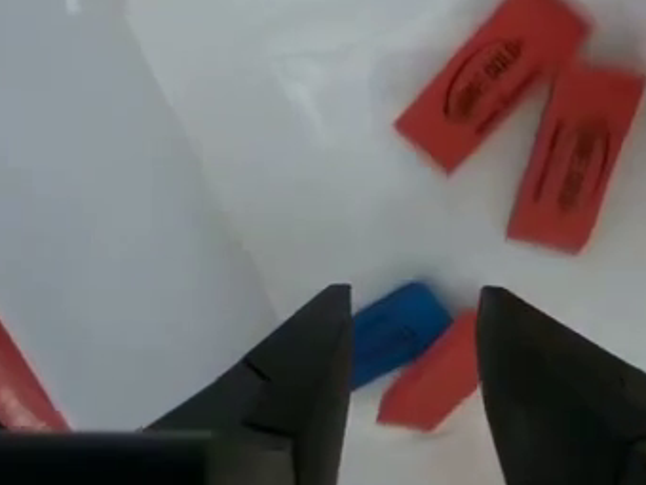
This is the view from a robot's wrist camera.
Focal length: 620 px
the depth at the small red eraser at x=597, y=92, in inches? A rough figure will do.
The small red eraser at x=597, y=92 has a depth from the camera of 6 inches.

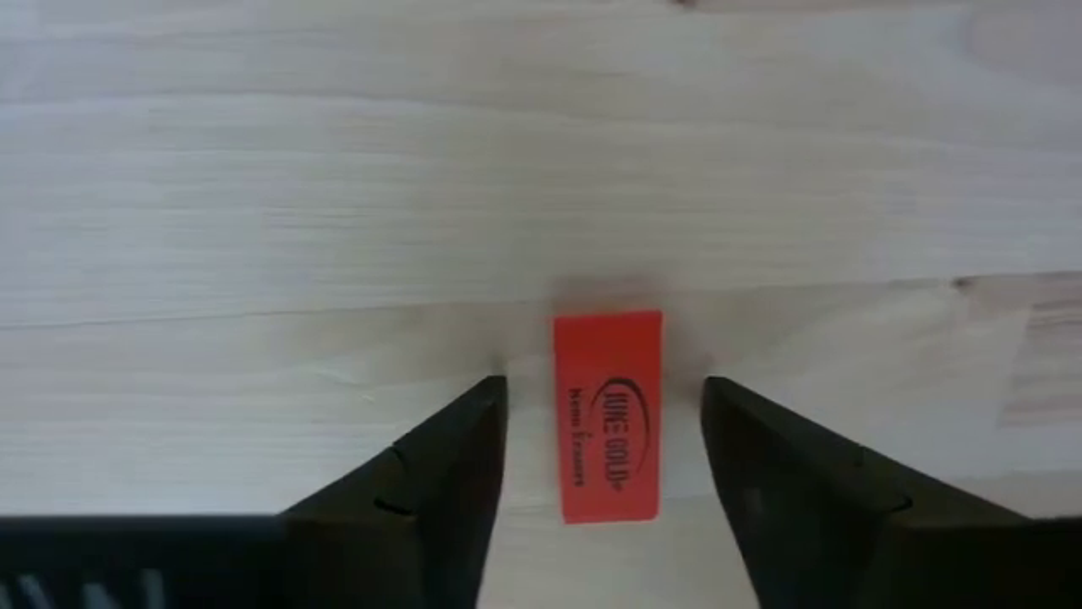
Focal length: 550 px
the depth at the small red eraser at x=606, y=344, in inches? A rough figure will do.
The small red eraser at x=606, y=344 has a depth from the camera of 4 inches.

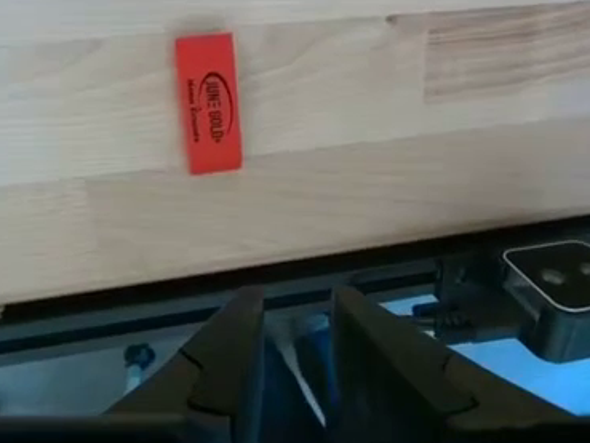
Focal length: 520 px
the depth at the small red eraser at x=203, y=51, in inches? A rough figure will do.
The small red eraser at x=203, y=51 has a depth from the camera of 7 inches.

